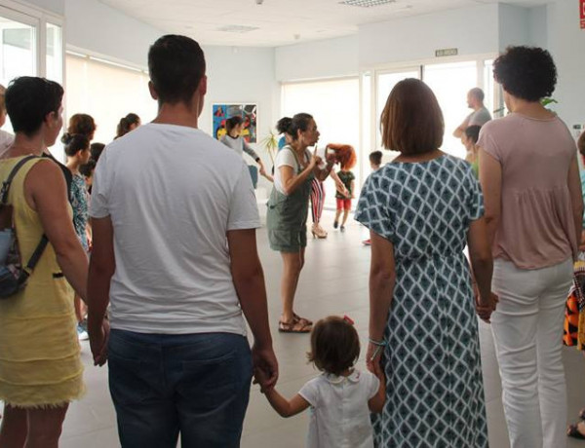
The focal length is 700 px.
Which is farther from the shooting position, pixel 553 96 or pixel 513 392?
pixel 553 96

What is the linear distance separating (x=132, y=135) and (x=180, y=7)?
1118cm

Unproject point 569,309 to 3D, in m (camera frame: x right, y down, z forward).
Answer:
(1.28, 0.39, 3.24)

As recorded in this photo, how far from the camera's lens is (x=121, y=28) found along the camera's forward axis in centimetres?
1235

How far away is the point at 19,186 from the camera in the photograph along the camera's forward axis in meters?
2.16

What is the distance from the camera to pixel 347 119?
15.9 m

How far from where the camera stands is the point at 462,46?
39.9 feet

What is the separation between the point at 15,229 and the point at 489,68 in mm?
11226

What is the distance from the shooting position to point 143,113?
13695 millimetres

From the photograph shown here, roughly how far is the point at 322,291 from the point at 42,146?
15.4ft

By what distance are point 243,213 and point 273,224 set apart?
11.1 ft

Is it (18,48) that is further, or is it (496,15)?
(496,15)

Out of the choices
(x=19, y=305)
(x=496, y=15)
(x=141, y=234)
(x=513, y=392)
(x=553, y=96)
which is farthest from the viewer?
(x=496, y=15)

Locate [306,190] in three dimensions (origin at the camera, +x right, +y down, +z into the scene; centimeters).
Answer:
(10, -24, 503)

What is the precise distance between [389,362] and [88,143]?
10.4 ft

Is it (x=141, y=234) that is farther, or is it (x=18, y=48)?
(x=18, y=48)

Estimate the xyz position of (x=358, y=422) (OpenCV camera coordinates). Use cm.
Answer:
(21, 64, 227)

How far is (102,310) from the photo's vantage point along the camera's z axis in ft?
6.02

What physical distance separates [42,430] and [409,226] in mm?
1328

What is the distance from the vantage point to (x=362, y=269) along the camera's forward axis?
807 cm

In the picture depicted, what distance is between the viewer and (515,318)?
102 inches

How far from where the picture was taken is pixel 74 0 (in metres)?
10.4

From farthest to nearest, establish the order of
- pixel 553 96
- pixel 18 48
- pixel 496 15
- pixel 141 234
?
pixel 496 15, pixel 553 96, pixel 18 48, pixel 141 234
